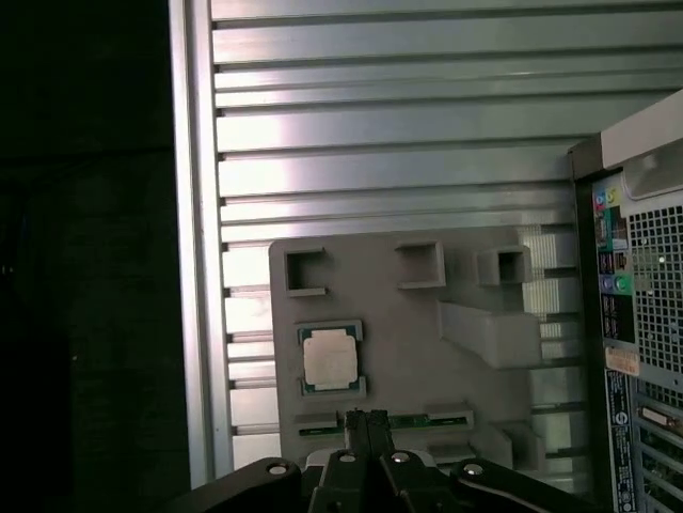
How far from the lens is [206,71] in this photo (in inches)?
14.70

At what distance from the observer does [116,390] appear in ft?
3.87

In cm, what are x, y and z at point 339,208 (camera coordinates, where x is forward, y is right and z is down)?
(37.4, 0.0, -4.7)

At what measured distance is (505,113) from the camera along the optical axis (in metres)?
0.38

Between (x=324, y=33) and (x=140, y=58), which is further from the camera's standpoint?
(x=140, y=58)

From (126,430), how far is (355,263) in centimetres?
111.9

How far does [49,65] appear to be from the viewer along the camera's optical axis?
1.19m

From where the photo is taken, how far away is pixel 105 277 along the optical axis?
1.19 metres

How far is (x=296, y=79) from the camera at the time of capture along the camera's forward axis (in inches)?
14.82

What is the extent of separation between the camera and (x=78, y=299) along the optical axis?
3.899 feet

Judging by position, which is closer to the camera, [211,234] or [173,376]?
[211,234]

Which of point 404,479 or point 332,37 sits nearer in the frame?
point 404,479

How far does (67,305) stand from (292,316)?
3.626 ft

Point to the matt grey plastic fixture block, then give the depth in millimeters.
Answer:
[406,321], 364 millimeters

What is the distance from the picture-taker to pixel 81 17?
47.15 inches

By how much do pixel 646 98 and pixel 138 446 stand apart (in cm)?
133.5

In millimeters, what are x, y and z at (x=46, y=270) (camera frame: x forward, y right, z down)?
(1189, -835, 24)

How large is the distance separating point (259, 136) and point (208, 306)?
0.16 m
